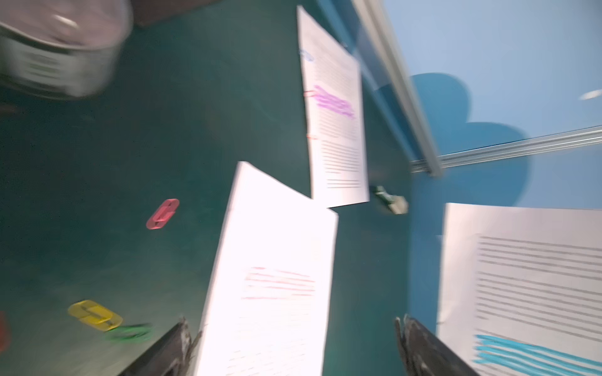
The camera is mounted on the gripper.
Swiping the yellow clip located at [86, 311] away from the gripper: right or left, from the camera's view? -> left
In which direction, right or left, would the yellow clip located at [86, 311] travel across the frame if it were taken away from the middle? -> left
